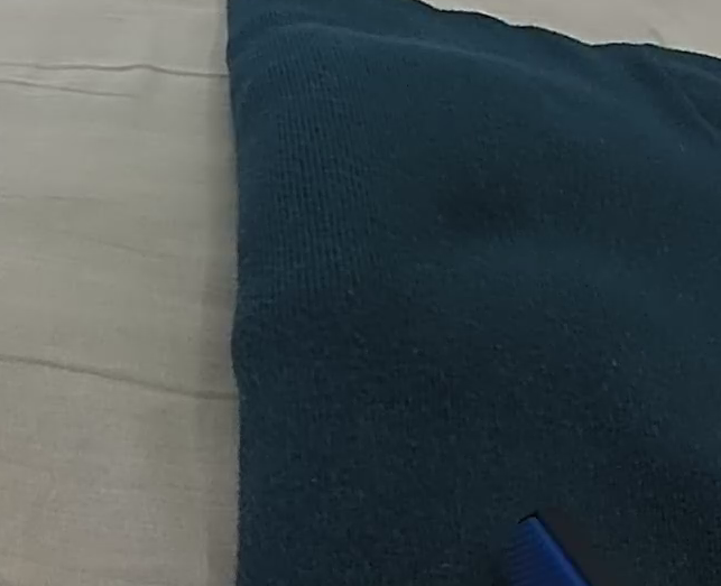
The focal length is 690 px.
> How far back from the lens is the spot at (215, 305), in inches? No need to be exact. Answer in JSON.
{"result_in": 7}
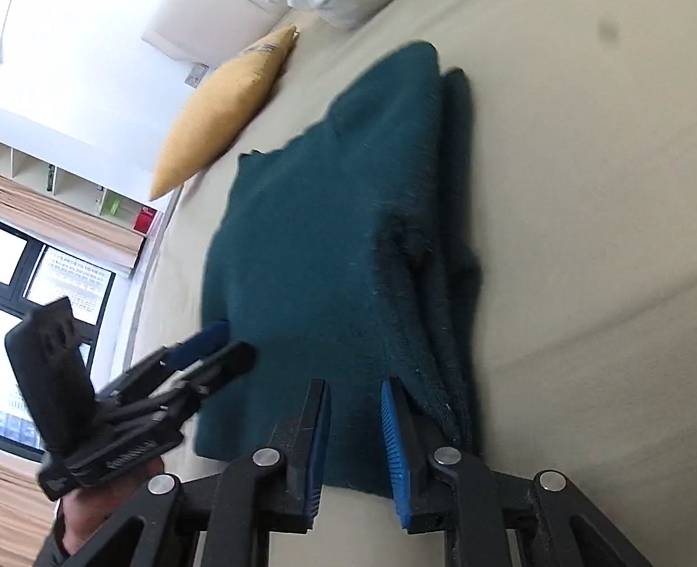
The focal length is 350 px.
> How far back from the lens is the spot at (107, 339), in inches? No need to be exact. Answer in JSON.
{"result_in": 82}
